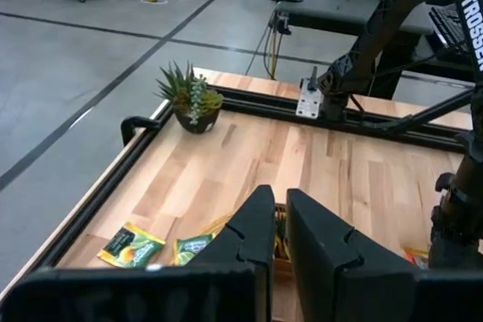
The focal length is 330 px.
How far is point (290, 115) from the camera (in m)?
0.76
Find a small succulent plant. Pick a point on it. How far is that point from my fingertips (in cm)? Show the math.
Where the fingertips would meet: pixel (284, 201), depth ≈ 11.0 cm
Small succulent plant: pixel (196, 100), depth ≈ 66.2 cm
Forward = object depth - fingertip depth = 66.2 - 11.0 = 55.2 cm
Right of the fingertips ≈ -12.7 cm
Down from the fingertips ≈ -10.8 cm
Total distance = √(forward² + right² + down²) = √(55.2² + (-12.7)² + (-10.8)²) = 57.7 cm
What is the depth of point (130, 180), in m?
0.59
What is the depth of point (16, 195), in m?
1.62
